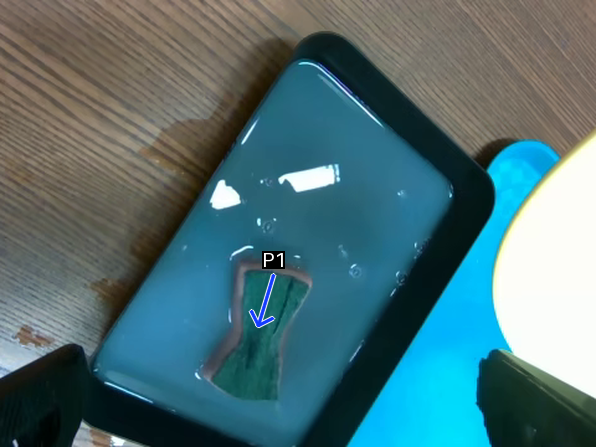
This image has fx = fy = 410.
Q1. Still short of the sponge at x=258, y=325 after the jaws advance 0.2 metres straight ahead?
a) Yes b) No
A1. b

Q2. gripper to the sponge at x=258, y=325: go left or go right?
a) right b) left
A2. b

